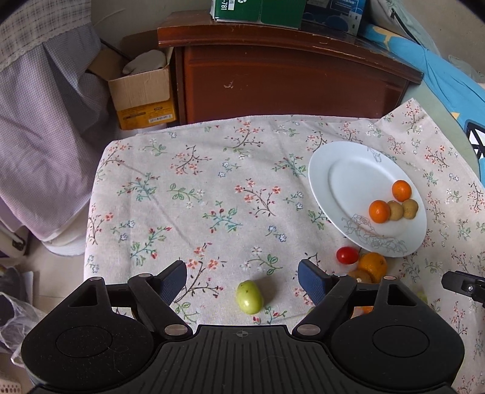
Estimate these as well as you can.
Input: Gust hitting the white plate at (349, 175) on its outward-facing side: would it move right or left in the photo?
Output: Left
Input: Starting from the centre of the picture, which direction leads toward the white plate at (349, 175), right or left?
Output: Right
